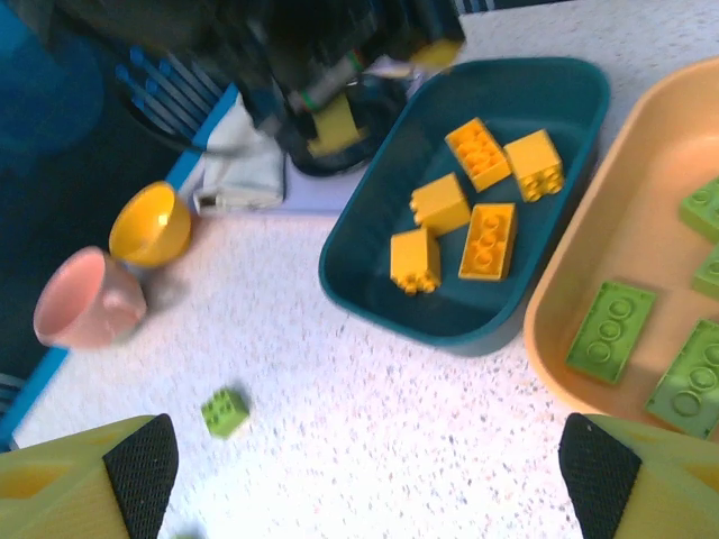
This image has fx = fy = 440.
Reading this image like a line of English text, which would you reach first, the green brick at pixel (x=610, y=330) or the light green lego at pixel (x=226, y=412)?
the light green lego

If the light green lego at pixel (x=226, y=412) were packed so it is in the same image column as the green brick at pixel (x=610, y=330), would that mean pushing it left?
no

